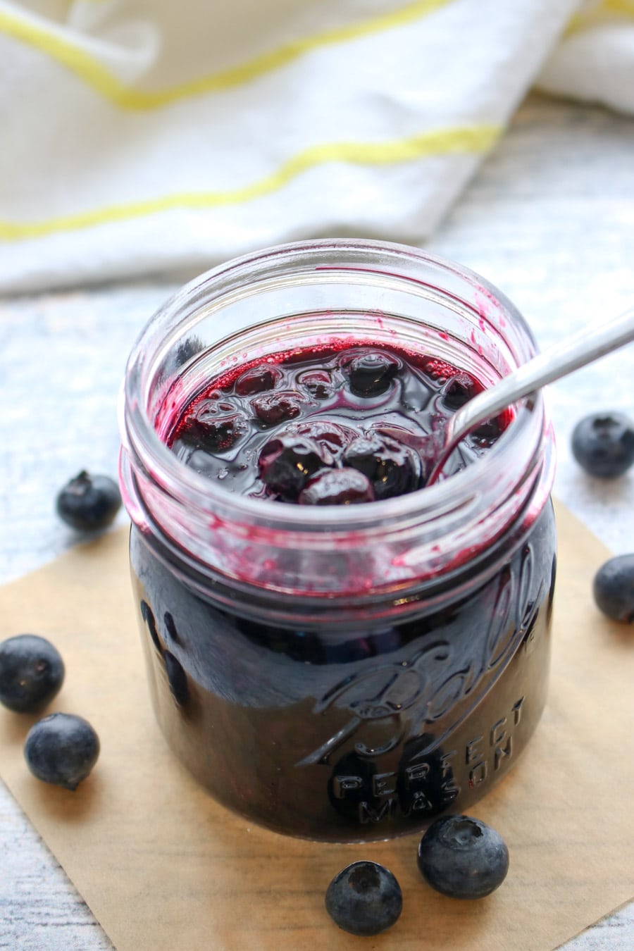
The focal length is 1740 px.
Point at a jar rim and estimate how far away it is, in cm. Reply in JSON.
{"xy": [318, 520], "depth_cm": 31.3}
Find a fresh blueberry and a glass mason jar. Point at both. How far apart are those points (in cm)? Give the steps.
Fresh blueberry: at (463, 857), depth ≈ 35.5 cm
Glass mason jar: at (339, 592), depth ≈ 32.3 cm
Difference in the image plane ≈ 6.2 cm
Depth difference = 35.5 - 32.3 = 3.2 cm
Total distance = √(difference in the image plane² + depth difference²) = √(6.2² + 3.2²) = 7.0 cm
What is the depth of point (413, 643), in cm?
33.2
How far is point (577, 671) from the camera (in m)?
0.401
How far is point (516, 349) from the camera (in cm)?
34.5
